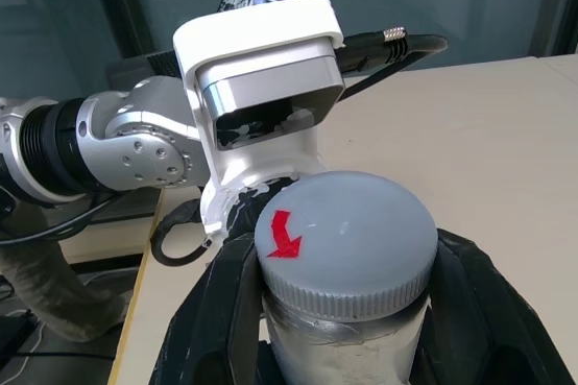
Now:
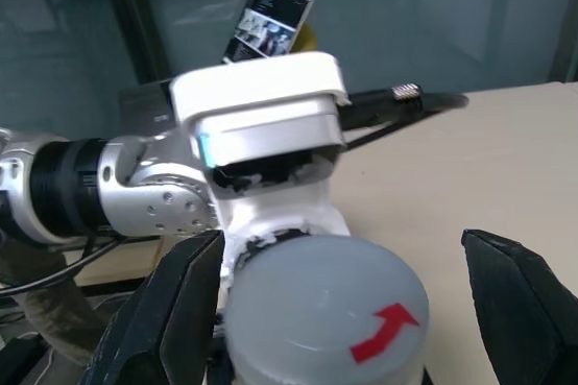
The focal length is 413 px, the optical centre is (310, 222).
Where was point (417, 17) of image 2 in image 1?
out of view
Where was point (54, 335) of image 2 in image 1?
[45, 310]
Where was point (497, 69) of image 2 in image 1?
[478, 44]
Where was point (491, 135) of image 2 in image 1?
[467, 101]
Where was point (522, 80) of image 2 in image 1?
[502, 56]
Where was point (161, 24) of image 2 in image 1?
out of view
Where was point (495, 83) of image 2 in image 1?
[476, 59]
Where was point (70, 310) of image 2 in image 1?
[60, 284]
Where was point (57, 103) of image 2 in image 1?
[39, 80]
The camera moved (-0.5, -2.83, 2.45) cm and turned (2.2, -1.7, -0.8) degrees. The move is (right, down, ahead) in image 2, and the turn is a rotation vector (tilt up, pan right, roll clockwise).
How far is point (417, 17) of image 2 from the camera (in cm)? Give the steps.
Match in image 1: out of view, so can't triangulate
Estimated depth ~ 116.5 cm
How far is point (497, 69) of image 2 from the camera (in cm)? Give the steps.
Match in image 1: (478, 44)
Lens distortion: small
Without the rotation = (478, 44) rotated by (-2.2, 1.7, 0.8) degrees = (492, 63)
Disparity in y = 63 - 69 = -6 px, too small to triangulate
Estimated depth ~ 127.8 cm
